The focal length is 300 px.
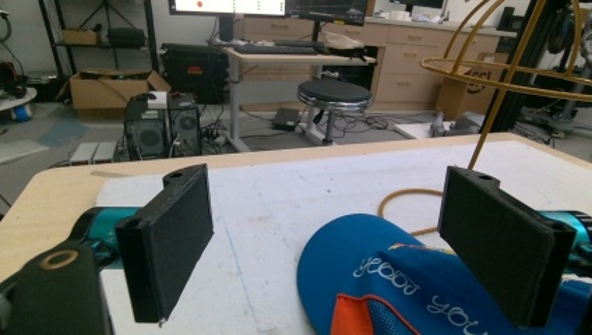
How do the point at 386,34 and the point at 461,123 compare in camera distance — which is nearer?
the point at 461,123

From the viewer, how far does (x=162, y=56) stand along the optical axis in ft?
8.34

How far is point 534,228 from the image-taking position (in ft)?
0.21

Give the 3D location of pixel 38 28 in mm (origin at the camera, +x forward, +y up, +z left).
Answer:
(2385, 1099, 2041)

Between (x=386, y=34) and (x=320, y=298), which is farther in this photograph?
(x=386, y=34)

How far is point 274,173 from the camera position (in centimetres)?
43.7

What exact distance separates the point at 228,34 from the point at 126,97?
3.300 ft

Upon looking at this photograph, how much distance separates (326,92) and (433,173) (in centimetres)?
81.0

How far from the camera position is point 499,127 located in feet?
9.17

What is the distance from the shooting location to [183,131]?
5.321 ft

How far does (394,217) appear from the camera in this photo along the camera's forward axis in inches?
14.54

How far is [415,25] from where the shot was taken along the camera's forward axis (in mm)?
2736

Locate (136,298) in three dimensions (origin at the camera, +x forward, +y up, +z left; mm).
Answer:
(66, -29, 35)

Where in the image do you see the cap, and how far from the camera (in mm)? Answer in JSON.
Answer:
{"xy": [391, 286], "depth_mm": 203}

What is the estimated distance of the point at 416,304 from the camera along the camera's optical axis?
0.628 ft

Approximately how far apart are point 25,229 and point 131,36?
260.8 cm

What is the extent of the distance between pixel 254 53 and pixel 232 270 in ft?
4.47

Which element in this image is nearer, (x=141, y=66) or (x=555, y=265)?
(x=555, y=265)
